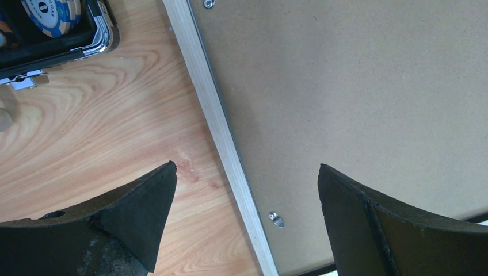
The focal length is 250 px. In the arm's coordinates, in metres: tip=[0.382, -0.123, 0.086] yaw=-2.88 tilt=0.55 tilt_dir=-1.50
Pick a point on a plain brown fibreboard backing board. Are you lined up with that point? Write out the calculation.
Plain brown fibreboard backing board: at (351, 79)
Going straight down, the gripper lands at: (236, 130)
Error right in the picture: about 0.101 m
Error up in the picture: about 0.045 m
Picture right, in the arm's axes = (cos(yaw), sin(yaw)) = (cos(-2.88), sin(-2.88)) = (-0.966, -0.259)
Picture up, in the arm's axes = (-sin(yaw), cos(yaw)) = (0.259, -0.966)
Move = error right * picture right + error up * picture up = 0.101 * (-0.966, -0.259) + 0.045 * (0.259, -0.966) = (-0.086, -0.070) m
Target = tip + move = (0.382, -0.123) + (-0.086, -0.070) = (0.296, -0.193) m
Length of the move = sqrt((-0.086)^2 + (-0.070)^2) = 0.111 m
Lined up (within 0.02 m)? 0.111 >= 0.02, so no
